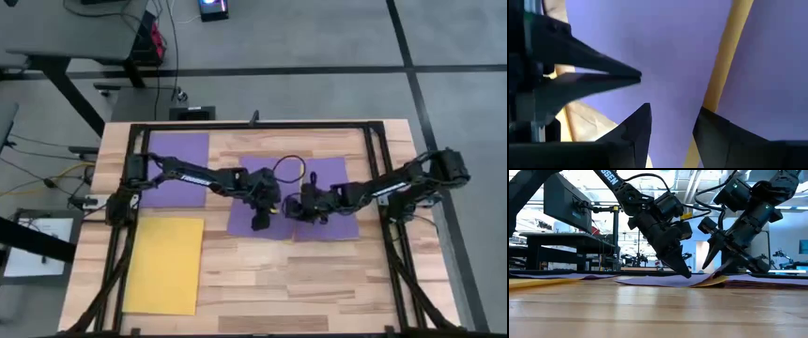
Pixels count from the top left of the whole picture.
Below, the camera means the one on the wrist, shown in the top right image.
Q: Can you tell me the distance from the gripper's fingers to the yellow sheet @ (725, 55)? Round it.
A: about 5 centimeters
